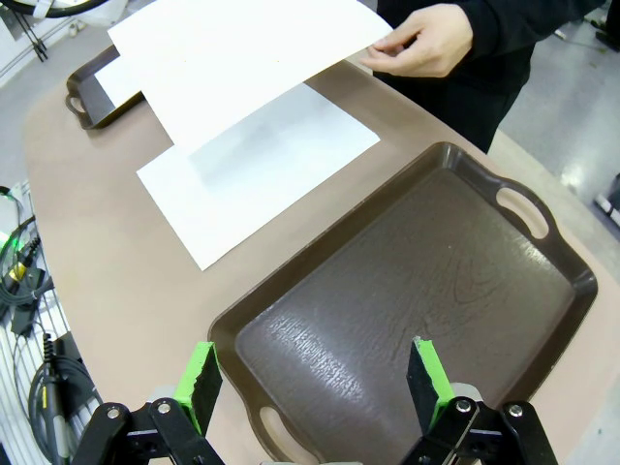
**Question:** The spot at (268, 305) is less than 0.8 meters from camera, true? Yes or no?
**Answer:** yes

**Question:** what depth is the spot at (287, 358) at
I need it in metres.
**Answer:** 0.364

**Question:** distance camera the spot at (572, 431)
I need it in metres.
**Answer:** 0.261

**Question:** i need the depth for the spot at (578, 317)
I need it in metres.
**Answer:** 0.309

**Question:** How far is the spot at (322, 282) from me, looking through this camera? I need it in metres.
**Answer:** 0.392

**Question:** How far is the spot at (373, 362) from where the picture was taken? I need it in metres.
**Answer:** 0.343

